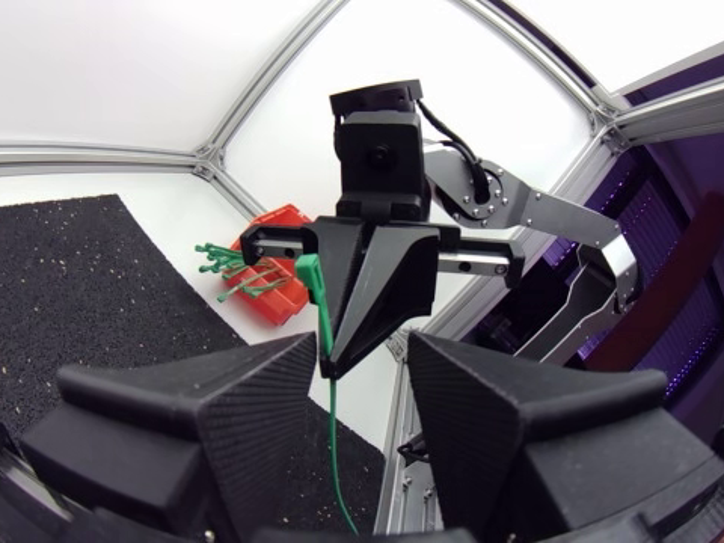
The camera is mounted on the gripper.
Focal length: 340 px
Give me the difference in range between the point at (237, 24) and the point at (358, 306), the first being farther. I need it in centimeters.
39.3
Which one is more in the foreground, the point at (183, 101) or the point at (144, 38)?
point at (144, 38)
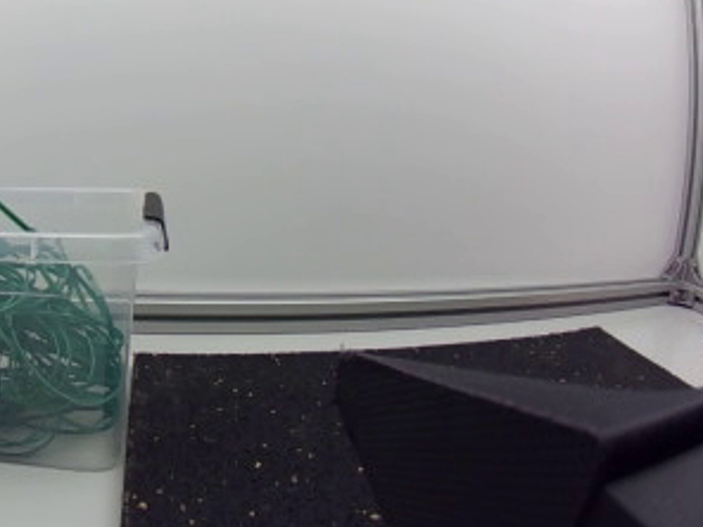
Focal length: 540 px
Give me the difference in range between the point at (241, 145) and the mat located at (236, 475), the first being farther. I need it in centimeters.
26.3
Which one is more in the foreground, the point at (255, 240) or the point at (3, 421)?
point at (3, 421)
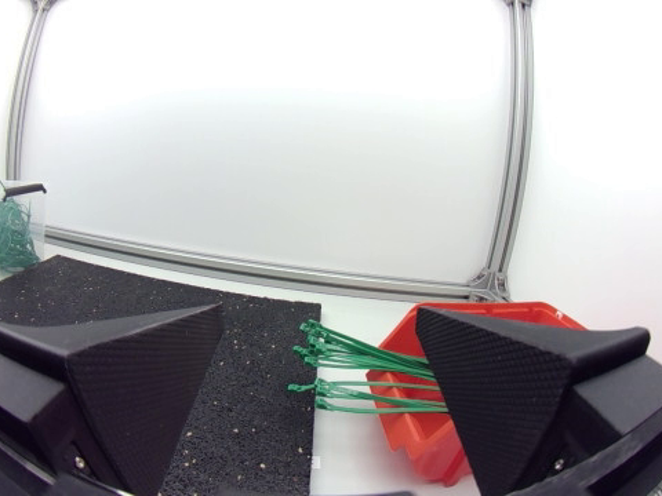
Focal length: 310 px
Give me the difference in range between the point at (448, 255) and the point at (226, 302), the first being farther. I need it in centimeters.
15.8
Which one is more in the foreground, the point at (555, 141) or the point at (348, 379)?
point at (348, 379)
